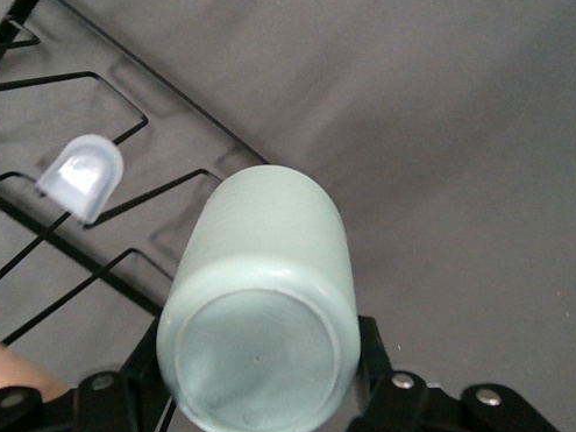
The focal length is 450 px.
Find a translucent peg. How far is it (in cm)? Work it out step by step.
Pixel: (82, 177)
Edge pixels: (61, 206), (110, 141)
Apparent span = √((110 − 61)² + (206 − 141)²) = 81 px
Real span ≈ 2.5 cm
Depth = focal length × real span ÷ apparent span = 450 × 2.5 ÷ 81 = 13.9 cm
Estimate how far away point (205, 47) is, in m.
0.272
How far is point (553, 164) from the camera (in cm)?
30.0
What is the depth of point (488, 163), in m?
0.298
